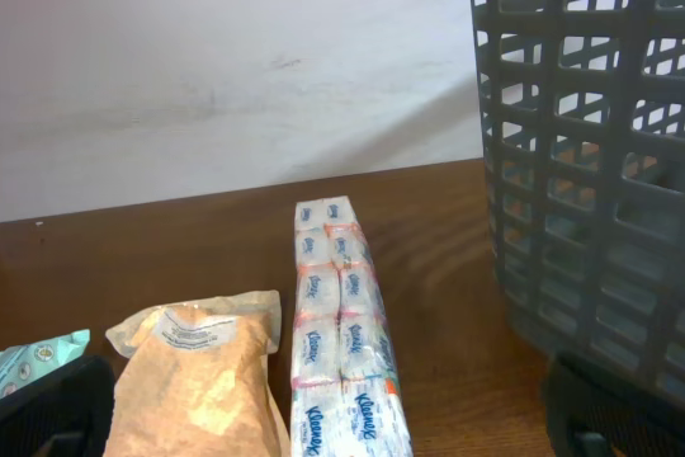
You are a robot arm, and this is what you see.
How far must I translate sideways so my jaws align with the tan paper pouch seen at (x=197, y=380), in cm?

left by 10.5

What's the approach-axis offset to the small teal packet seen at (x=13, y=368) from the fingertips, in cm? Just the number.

14.6

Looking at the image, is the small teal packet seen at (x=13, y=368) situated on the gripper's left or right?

left

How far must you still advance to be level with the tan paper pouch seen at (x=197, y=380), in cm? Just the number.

14.6

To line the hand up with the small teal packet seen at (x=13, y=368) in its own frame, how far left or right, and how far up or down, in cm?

left by 23.6; down by 14.5

